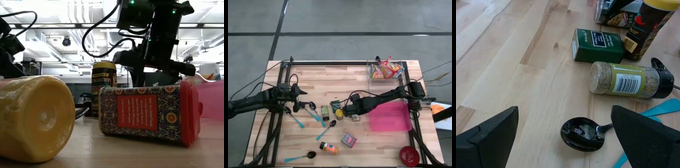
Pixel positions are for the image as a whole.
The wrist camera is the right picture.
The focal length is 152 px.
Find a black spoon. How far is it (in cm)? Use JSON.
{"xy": [580, 134], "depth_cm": 15.7}
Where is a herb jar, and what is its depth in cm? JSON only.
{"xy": [625, 80], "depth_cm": 19.4}
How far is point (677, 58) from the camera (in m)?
0.303
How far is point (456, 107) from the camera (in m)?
0.189
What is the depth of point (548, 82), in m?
0.228
